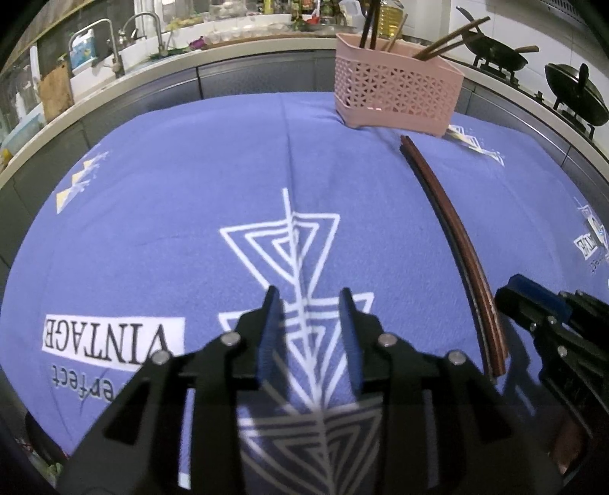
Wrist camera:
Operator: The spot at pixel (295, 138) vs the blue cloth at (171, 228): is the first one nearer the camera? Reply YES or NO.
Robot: NO
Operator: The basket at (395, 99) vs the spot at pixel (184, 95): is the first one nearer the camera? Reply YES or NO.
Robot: YES
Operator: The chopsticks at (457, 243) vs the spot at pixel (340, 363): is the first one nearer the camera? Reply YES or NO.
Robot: NO
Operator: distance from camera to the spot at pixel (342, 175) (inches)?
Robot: approximately 7.8 in
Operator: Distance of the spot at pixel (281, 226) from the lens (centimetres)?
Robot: approximately 16.0 cm
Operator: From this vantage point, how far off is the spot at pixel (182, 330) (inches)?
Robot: approximately 4.5 in
